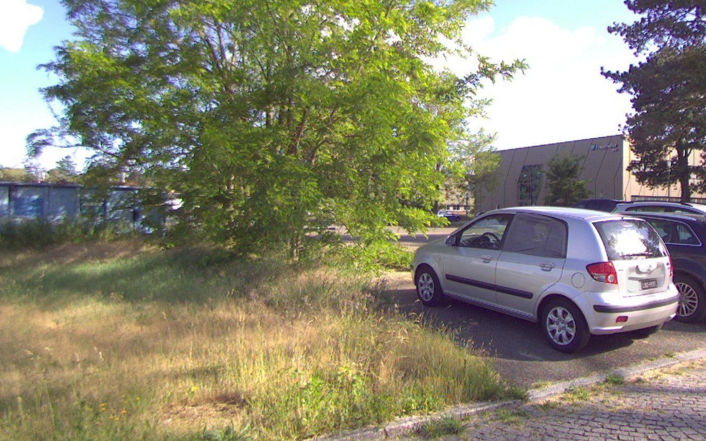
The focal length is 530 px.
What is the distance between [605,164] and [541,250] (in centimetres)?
6138

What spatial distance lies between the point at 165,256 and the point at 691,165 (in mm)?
45040

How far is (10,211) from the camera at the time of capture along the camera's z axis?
15573mm

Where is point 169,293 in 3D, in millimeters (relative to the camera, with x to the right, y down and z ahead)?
(-2521, 971, 7772)

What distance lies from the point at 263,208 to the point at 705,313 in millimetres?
6464

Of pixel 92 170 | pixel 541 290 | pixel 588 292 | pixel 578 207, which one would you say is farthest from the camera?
pixel 92 170

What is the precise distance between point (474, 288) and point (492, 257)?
59cm

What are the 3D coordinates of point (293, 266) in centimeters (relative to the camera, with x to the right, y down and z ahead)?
(-99, 74, 923)

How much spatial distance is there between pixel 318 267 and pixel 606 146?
197ft

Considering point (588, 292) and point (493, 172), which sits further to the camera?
point (493, 172)

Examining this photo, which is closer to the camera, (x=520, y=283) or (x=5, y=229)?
(x=520, y=283)

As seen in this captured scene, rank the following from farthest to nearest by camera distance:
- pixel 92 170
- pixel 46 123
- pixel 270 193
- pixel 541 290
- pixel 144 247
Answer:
pixel 92 170, pixel 46 123, pixel 144 247, pixel 270 193, pixel 541 290

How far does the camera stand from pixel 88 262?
32.7 ft

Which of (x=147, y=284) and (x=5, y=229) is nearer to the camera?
(x=147, y=284)

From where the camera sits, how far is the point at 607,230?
21.0ft

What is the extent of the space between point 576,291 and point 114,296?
20.2 feet

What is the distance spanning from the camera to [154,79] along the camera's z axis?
9599mm

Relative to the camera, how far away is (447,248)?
7175 mm

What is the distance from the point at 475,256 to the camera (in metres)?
6.61

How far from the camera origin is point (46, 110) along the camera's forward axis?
11.4 m

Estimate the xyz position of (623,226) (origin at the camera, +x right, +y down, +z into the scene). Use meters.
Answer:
(3.35, 0.07, 6.17)

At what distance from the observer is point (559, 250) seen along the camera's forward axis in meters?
5.50

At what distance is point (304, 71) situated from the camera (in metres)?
8.10
